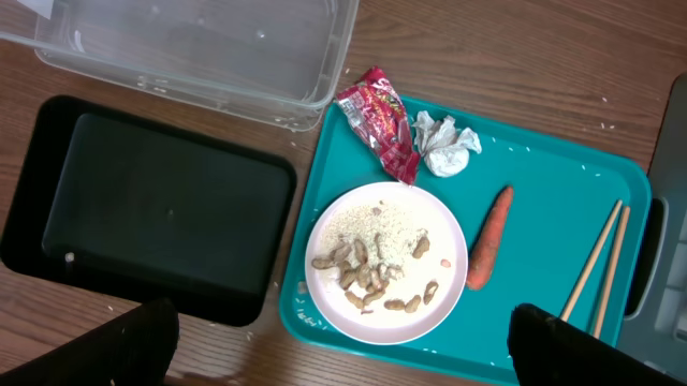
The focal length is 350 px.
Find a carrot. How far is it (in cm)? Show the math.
Pixel: (485, 251)
Opposite edges: (474, 290), (502, 191)
Span in pixels = sqrt((502 - 474)^2 + (290 - 191)^2) = 103 px
Real span ≈ 12.2 cm
Depth = focal length * real span / span in pixels = 350 * 12.2 / 103 = 41.5 cm
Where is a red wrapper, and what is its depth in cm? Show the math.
Pixel: (370, 105)
Opposite edges: (357, 84), (416, 176)
Span in pixels = sqrt((416 - 357)^2 + (176 - 84)^2) = 109 px
Real span ≈ 12.0 cm
Depth = focal length * real span / span in pixels = 350 * 12.0 / 109 = 38.5 cm
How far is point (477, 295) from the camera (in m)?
0.423
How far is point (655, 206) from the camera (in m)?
0.421
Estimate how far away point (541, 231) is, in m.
0.428
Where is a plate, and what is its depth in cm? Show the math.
Pixel: (404, 327)
Opposite edges: (305, 263), (467, 263)
Span in pixels = 467 - 305 = 162 px
Real span ≈ 18.6 cm
Depth = focal length * real span / span in pixels = 350 * 18.6 / 162 = 40.2 cm
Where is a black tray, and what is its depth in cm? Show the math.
Pixel: (146, 197)
Opposite edges: (124, 297), (173, 127)
Span in pixels = sqrt((173 - 124)^2 + (297 - 127)^2) = 177 px
Real span ≈ 20.0 cm
Depth = focal length * real span / span in pixels = 350 * 20.0 / 177 = 39.5 cm
